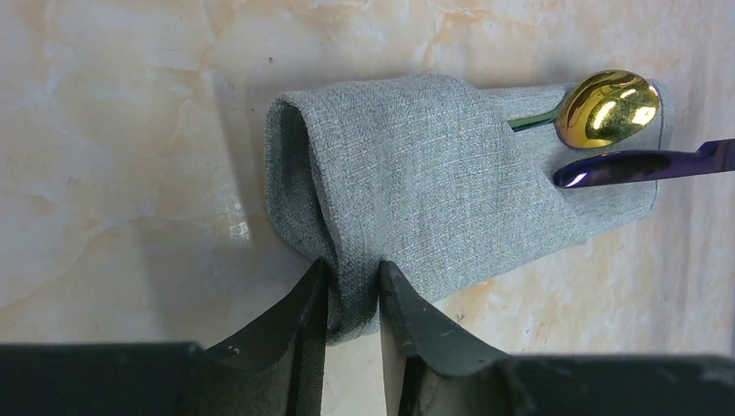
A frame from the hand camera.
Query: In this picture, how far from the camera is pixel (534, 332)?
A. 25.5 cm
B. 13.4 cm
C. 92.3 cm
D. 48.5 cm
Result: A.
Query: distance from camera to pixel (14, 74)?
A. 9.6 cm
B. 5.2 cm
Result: A.
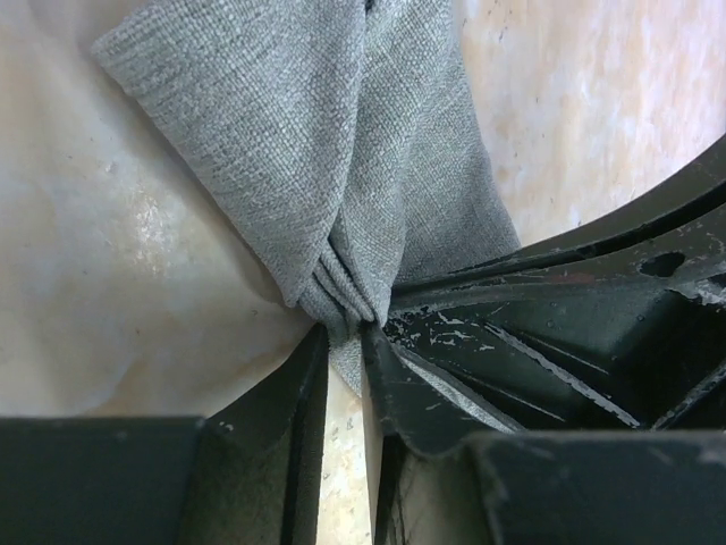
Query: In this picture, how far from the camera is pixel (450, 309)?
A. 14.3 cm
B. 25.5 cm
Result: A.
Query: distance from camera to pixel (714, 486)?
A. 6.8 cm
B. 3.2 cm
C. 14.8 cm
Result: B.
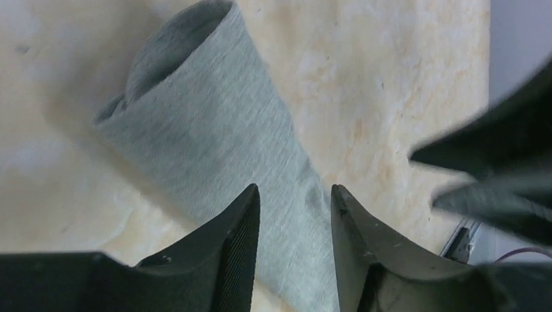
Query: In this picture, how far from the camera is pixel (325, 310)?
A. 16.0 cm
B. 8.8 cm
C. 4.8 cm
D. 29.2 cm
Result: D.
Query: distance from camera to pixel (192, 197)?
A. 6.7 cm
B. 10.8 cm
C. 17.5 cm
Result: C.
